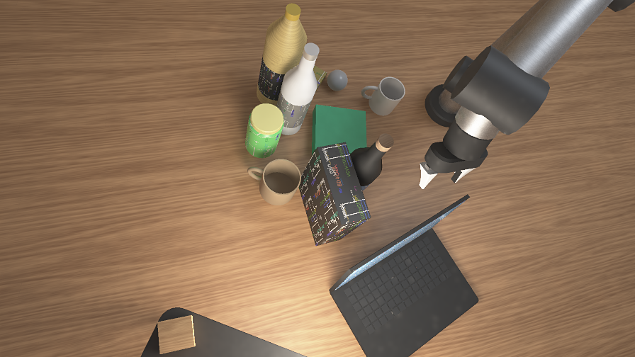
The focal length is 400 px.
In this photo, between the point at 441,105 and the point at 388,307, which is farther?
the point at 441,105

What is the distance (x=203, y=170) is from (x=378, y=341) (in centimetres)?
56.6

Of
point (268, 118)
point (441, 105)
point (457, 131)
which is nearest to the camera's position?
point (457, 131)

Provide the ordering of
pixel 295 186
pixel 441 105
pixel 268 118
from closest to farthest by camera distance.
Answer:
pixel 268 118 < pixel 295 186 < pixel 441 105

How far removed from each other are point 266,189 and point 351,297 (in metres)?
0.315

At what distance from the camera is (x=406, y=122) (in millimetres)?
1140

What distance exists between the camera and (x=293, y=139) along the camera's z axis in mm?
1040

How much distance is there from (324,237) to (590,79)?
1157mm

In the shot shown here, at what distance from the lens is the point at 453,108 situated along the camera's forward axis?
1120 mm

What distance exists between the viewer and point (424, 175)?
0.735 meters

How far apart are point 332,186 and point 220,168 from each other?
32.5 centimetres

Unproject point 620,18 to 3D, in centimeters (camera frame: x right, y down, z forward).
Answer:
(116.6, -61.8, 154.2)

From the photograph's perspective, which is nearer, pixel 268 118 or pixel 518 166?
pixel 268 118

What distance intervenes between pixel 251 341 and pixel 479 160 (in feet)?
1.641

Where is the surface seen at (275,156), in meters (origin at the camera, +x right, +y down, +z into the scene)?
(-0.106, -0.056, 1.011)

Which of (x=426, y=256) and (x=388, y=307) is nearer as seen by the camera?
(x=388, y=307)

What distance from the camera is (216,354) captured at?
1.971 ft

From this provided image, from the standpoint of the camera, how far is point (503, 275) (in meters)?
1.043

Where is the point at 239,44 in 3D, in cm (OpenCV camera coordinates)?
(-21.5, -36.7, 110.0)

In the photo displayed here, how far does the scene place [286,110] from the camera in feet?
3.061

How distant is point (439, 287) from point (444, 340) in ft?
0.393

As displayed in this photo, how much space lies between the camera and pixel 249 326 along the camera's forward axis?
0.861 metres

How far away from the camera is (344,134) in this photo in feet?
3.390
